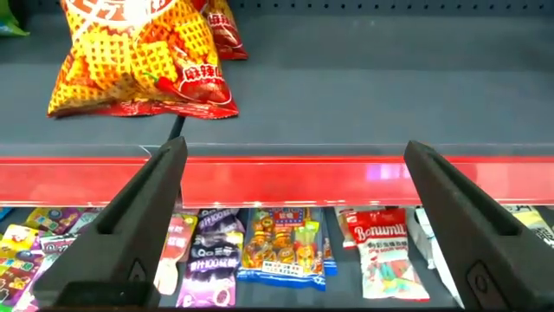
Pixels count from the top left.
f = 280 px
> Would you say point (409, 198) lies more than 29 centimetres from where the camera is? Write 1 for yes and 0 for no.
0
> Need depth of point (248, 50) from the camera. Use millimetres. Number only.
321
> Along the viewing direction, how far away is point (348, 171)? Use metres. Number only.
0.209
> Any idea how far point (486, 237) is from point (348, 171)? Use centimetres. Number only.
13.1
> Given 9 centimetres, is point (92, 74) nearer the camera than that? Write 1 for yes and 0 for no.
0
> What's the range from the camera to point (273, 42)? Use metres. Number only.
0.335
